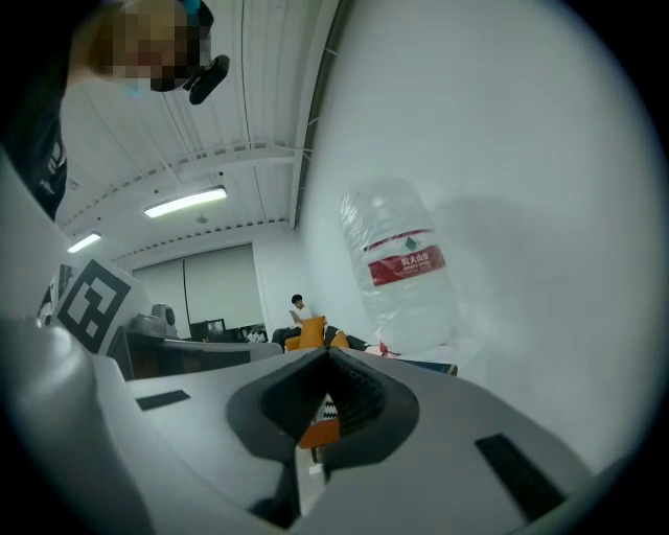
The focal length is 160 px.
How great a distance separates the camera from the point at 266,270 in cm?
316.7

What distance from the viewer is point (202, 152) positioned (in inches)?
48.71

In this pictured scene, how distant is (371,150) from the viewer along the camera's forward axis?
67.7 cm

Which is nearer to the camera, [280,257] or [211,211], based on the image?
[211,211]

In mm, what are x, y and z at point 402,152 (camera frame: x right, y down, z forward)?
(284, -461, 504)

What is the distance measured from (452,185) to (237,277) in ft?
12.084

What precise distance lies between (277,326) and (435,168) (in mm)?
3317

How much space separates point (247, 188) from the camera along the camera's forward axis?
2113 millimetres

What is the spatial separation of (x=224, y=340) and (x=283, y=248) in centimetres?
232.3

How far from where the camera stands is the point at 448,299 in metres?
0.316

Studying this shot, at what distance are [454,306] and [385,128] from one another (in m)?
0.754

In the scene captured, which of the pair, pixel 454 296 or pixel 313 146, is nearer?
pixel 454 296

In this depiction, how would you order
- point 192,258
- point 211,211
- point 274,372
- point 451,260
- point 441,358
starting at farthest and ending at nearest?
point 192,258 > point 211,211 > point 451,260 > point 441,358 > point 274,372

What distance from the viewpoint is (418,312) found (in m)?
0.320

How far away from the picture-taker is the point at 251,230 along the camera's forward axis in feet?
10.550

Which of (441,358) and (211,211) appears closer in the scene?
(441,358)

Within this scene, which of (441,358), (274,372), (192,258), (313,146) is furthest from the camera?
(192,258)

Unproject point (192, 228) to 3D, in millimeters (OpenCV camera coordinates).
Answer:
(-2829, -845, 2579)

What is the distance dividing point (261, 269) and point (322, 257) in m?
1.816

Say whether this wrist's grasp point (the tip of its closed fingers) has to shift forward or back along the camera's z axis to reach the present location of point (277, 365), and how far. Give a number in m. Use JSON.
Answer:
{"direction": "back", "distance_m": 0.033}

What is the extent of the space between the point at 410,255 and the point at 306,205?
223.8 cm

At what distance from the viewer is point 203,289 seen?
293.2 centimetres

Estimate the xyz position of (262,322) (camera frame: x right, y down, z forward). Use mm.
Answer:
(-1432, 1124, 3099)

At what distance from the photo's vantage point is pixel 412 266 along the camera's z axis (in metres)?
0.320

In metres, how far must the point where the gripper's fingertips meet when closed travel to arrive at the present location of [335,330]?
1.885

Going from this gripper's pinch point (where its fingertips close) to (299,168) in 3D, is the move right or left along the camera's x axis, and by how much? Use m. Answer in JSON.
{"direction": "left", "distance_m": 0.389}

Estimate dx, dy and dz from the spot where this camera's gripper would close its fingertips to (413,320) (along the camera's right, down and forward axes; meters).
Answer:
(0.195, 0.063, 0.218)
